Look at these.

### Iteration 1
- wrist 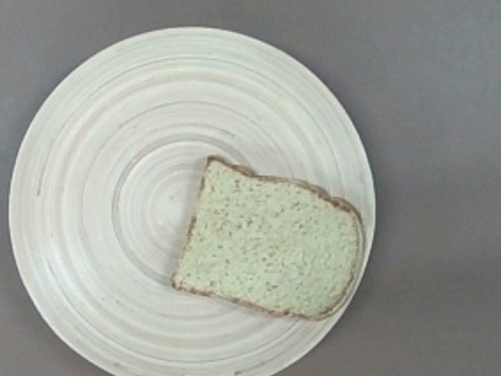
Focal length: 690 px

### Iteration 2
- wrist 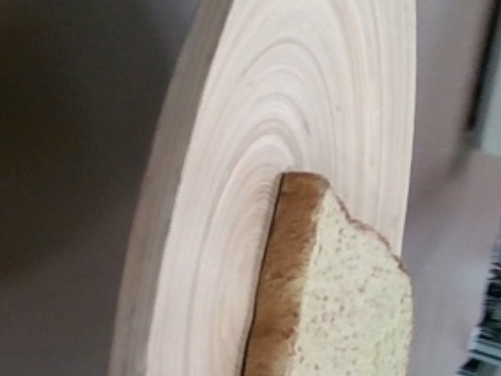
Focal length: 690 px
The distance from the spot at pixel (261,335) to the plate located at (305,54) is 3.8 in.
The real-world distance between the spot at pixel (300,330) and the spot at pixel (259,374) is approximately 0.8 in.
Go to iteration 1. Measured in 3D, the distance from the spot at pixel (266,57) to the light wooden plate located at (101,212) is 7.4 in.
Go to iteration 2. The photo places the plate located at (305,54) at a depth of 9.4 in.
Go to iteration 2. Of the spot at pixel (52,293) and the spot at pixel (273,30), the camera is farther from the spot at pixel (52,293).
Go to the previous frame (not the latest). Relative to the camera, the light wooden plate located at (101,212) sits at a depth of 23.1 in.
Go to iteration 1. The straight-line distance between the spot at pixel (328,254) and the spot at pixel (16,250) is 10.1 in.
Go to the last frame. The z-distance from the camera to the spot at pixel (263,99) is 8.6 in.
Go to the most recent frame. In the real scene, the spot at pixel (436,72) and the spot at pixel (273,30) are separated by 22.6 in, point to point.
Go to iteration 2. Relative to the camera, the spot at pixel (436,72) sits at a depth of 29.6 in.
